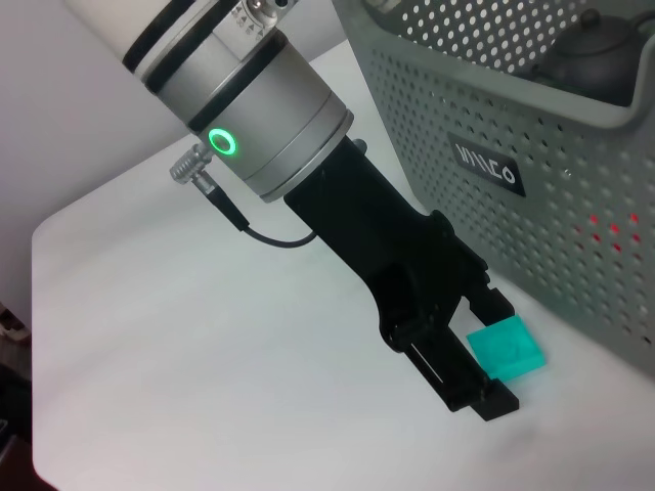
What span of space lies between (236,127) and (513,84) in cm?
10.7

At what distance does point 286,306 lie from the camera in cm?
44.1

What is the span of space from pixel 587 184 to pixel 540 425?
126mm

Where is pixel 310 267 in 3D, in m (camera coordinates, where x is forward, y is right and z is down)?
(0.462, -0.017, 0.014)

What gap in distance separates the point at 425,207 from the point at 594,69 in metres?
0.152

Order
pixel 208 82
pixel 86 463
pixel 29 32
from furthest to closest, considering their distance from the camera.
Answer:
1. pixel 29 32
2. pixel 86 463
3. pixel 208 82

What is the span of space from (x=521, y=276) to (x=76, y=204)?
1.823 feet

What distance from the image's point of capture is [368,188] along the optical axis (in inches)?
10.38

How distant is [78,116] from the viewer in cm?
71.6

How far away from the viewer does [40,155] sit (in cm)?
71.8

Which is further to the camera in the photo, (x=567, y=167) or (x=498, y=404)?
(x=498, y=404)

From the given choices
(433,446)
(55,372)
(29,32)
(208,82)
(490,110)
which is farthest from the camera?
(29,32)

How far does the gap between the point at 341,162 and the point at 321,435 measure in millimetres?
167

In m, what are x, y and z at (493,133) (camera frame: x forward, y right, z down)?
(0.278, 0.071, -0.052)

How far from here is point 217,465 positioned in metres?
0.362

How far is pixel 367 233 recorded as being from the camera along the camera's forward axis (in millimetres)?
269

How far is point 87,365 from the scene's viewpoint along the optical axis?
0.485m

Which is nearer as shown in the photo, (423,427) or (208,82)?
(208,82)

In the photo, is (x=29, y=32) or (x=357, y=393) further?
(x=29, y=32)

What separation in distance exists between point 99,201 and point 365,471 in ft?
1.653

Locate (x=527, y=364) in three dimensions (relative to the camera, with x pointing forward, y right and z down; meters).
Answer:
(0.321, 0.100, 0.060)

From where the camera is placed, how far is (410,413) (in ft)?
1.097

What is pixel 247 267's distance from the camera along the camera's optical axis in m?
0.495
